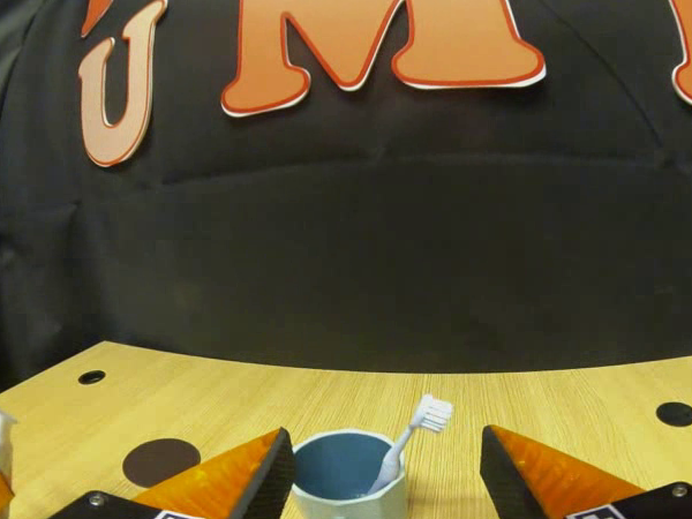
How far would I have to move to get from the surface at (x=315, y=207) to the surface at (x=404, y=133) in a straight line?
Straight line: 0.143 m.
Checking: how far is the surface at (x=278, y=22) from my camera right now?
0.360 m from the camera.
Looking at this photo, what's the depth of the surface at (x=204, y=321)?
It's roughly 0.562 m from the lens.
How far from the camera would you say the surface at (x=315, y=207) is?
It's 0.436 m away.
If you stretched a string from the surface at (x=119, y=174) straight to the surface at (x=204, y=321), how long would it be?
My estimate is 0.316 m.
